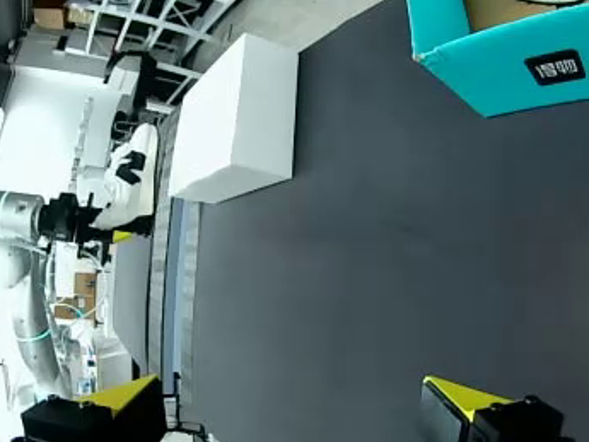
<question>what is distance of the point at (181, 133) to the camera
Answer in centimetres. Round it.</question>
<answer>92 cm.</answer>
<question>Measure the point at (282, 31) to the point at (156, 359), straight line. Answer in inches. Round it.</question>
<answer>94 in.</answer>
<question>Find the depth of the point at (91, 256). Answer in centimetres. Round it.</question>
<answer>375 cm.</answer>
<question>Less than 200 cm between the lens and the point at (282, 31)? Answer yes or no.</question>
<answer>No.</answer>
